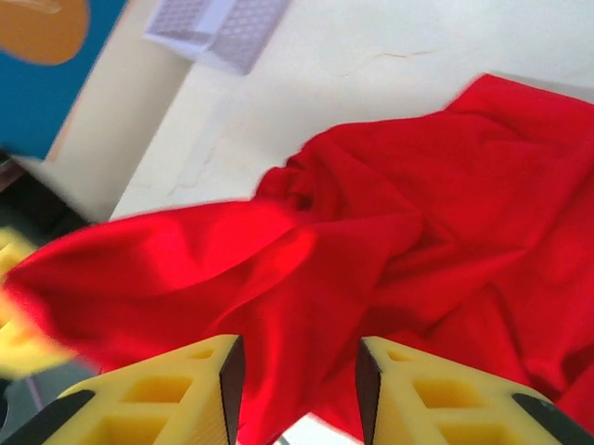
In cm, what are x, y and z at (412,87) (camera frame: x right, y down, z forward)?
(12.6, -14.5, 39.1)

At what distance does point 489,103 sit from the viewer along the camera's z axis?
0.305 m

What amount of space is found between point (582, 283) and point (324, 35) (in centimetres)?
42.7

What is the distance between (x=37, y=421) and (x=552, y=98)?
13.25 inches

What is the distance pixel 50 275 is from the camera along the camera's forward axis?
142mm

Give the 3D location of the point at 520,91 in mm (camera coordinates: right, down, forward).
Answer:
(181, -106, 291)

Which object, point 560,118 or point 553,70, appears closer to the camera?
point 560,118

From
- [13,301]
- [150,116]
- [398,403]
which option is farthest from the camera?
[150,116]

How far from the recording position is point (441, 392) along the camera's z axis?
2.79 inches

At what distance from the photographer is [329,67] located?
0.474 m

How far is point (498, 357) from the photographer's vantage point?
242 mm

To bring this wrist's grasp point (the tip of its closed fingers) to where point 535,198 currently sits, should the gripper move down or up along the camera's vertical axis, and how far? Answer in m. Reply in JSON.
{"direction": "up", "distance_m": 0.050}

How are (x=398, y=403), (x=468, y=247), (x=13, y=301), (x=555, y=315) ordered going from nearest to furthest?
(x=398, y=403), (x=13, y=301), (x=555, y=315), (x=468, y=247)

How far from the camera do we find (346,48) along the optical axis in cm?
46.5

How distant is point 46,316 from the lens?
13.7 cm

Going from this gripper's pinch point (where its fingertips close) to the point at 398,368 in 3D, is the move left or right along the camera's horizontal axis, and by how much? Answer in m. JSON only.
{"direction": "right", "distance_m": 0.019}

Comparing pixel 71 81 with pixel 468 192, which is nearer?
pixel 468 192

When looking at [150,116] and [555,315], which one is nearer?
[555,315]

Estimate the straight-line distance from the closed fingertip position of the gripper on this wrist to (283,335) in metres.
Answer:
0.058

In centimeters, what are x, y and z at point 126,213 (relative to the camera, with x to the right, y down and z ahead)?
(-31.2, -1.6, 67.3)

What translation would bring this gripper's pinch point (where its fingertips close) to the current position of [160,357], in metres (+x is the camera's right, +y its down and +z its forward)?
(-0.030, -0.005, -0.017)

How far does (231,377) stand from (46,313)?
0.098m

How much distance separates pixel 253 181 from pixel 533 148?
0.327 meters

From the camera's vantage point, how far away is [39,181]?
0.192 m

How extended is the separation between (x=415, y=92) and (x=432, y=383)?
14.67 inches

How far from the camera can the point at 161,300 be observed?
0.146 metres

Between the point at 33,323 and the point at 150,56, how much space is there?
68.3 centimetres
